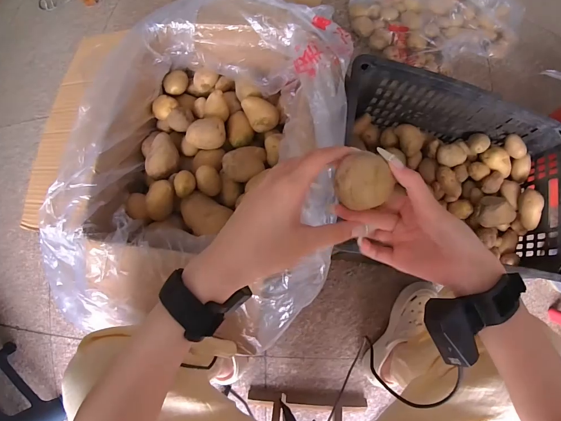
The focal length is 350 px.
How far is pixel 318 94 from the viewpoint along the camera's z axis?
0.487m

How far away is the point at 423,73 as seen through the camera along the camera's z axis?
545 millimetres

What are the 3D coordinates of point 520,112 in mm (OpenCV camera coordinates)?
(460, -220, 554)

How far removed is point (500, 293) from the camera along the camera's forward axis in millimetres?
242

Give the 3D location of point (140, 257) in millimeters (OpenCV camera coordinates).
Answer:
(-191, 55, 441)

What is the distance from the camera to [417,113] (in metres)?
0.678

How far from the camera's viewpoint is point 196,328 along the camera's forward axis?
237 millimetres

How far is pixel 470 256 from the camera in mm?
258

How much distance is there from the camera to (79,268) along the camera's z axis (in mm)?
492

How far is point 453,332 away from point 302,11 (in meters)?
0.515

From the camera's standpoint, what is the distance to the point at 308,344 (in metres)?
0.732

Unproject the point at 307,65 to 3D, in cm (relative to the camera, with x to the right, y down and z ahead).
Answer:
(3.2, -21.8, 48.7)

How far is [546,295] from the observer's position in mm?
746
